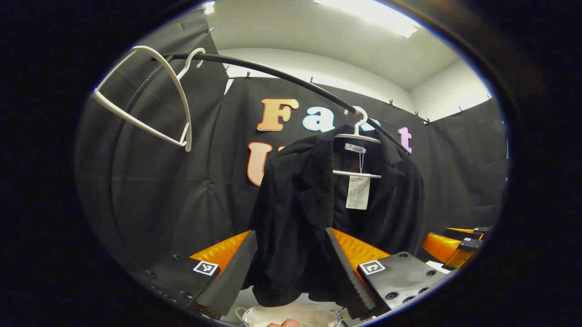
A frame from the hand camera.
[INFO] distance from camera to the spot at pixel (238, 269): 3.0 in
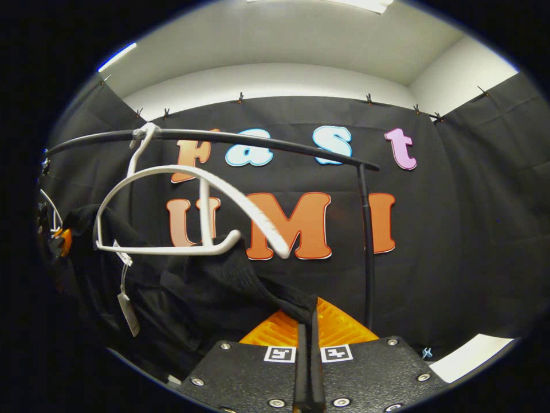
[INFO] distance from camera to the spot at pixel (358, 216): 27.6 in
